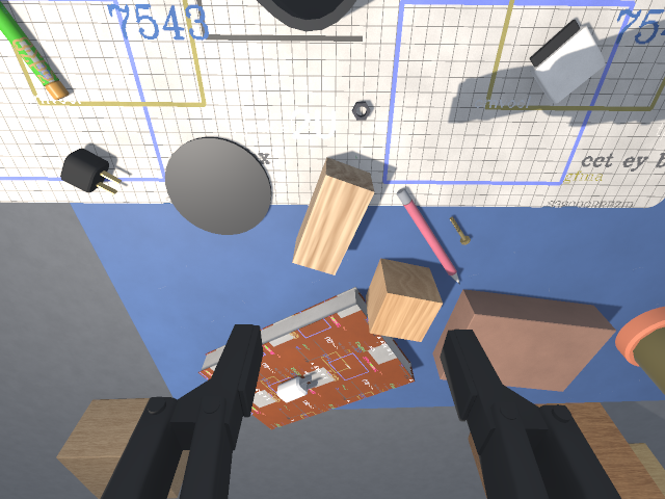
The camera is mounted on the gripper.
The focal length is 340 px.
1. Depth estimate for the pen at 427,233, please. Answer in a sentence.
Relative to the camera, the pen at 427,233 sits at a depth of 13.2 in.
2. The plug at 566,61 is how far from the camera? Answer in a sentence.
In this image, the depth of the plug at 566,61 is roughly 9.9 in.
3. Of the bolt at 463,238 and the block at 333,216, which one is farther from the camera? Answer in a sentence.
Given the block at 333,216 and the bolt at 463,238, the farther one from the lens is the bolt.
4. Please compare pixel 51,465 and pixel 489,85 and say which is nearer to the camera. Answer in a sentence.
Weighing pixel 51,465 against pixel 489,85 for camera distance, the nearer is pixel 489,85.
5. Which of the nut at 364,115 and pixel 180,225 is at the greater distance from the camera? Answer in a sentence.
In terms of distance to the camera, between the nut at 364,115 and pixel 180,225 the larger belongs to pixel 180,225.
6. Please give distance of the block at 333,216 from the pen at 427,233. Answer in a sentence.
Measured point to point, the block at 333,216 and the pen at 427,233 are 4.1 in apart.
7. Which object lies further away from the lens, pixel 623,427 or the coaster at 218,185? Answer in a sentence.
Of pixel 623,427 and the coaster at 218,185, the camera is farther from pixel 623,427.
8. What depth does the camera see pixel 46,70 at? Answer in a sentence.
Along the camera's viewing axis, pixel 46,70 is 10.2 in out.
